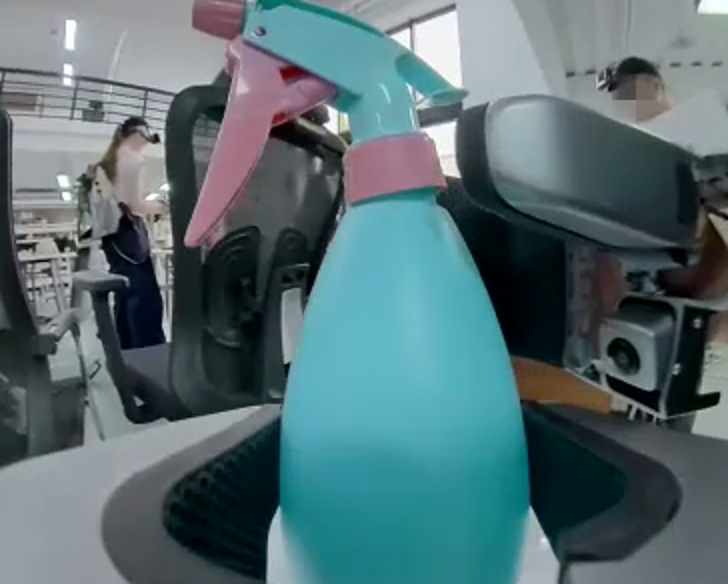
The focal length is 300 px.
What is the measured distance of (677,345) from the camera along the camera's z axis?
85mm

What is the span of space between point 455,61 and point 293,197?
4.32 meters

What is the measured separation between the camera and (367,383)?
0.08 metres

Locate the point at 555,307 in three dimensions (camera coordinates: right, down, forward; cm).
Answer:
(9.4, 0.9, 13.2)

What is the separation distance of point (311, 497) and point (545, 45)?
115.96 inches

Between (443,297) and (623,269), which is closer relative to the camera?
(443,297)

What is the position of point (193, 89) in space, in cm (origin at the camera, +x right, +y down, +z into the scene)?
(-27.9, -31.1, 38.7)

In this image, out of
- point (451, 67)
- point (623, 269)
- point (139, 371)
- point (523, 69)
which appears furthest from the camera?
point (451, 67)

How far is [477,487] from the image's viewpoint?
0.248ft

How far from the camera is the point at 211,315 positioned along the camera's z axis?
59.3 centimetres

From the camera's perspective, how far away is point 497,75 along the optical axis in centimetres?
292.4

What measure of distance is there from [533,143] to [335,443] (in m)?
0.09

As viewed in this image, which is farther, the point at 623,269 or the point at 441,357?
the point at 623,269

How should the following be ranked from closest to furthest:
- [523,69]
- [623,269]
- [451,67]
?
[623,269] < [523,69] < [451,67]

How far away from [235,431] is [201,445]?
0.01 metres

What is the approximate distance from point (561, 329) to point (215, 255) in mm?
584

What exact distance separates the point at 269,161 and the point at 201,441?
0.62m

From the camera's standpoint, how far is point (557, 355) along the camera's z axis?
0.14 m

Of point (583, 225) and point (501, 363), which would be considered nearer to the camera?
point (583, 225)

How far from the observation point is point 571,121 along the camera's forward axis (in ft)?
0.16

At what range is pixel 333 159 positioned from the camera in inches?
29.66

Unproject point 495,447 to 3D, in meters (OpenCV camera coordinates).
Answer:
(0.037, 0.046, 0.079)

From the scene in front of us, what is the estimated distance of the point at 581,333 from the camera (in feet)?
0.42
